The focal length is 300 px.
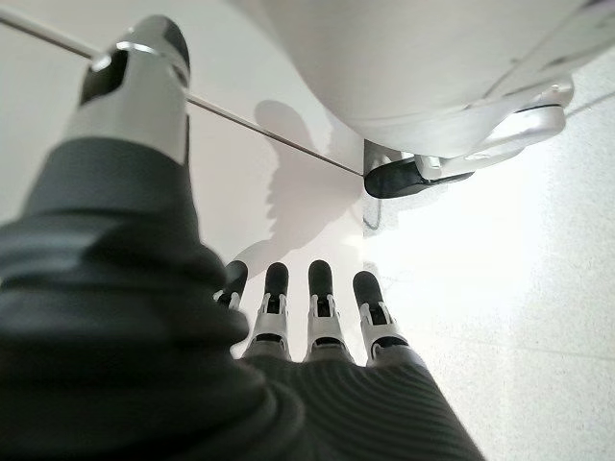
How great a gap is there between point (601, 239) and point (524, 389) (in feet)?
0.857

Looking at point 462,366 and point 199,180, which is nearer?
point 199,180

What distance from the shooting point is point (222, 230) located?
161 mm

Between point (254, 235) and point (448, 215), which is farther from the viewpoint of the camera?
point (448, 215)

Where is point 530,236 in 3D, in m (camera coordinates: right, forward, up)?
(0.390, 0.493, -0.038)

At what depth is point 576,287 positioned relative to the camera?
18.33 inches

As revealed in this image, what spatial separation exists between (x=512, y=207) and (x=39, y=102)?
1.987 ft

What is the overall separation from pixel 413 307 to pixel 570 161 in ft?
1.100

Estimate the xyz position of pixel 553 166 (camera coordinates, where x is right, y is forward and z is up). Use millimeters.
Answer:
(415, 479, 72)

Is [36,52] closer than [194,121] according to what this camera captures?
Yes

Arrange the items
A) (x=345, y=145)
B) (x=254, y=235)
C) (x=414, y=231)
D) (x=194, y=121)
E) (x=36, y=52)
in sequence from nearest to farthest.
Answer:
(x=36, y=52)
(x=194, y=121)
(x=254, y=235)
(x=345, y=145)
(x=414, y=231)

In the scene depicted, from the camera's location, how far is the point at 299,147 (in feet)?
0.852

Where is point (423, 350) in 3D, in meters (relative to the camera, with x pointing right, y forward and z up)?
(0.251, 0.563, -0.252)

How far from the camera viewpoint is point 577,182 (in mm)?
467

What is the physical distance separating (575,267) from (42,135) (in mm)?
639

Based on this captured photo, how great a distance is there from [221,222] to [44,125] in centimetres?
8.7

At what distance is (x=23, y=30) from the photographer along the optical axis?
7.8cm

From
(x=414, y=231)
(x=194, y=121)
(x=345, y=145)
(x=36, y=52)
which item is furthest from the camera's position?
(x=414, y=231)

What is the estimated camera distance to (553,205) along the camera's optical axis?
1.575ft

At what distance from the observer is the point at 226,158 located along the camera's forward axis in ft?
0.527

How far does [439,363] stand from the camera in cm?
55.2

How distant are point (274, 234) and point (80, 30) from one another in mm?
155

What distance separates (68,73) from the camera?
0.088m
